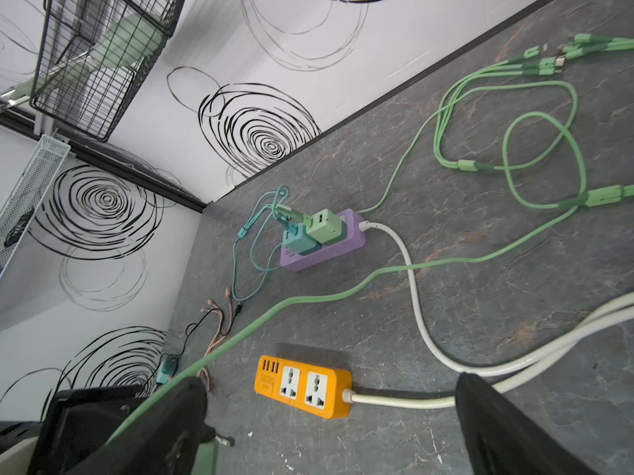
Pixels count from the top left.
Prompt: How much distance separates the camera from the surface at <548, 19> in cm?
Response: 30.7

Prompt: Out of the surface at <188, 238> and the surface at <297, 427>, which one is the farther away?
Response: surface at <188, 238>

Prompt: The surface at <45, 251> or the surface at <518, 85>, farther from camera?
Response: surface at <45, 251>

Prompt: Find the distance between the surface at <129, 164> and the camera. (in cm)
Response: 84.6

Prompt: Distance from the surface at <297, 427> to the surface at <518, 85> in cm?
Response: 49.5

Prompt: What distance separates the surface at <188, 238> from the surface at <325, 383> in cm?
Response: 79.2

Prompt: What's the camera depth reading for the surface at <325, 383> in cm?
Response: 32.2

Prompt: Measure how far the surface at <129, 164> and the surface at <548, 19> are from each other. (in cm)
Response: 101.2

